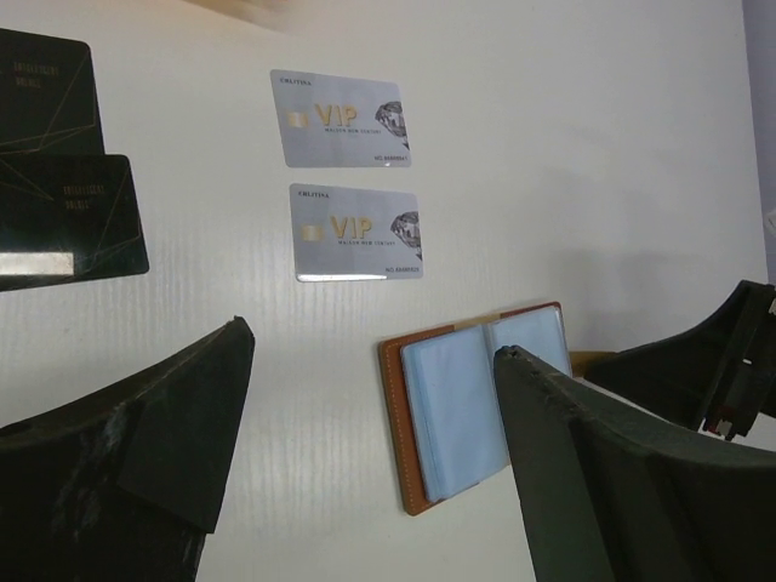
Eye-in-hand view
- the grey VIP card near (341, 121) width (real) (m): 0.054
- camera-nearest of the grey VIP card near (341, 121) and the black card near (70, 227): black card
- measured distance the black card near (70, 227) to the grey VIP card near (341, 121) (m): 0.150
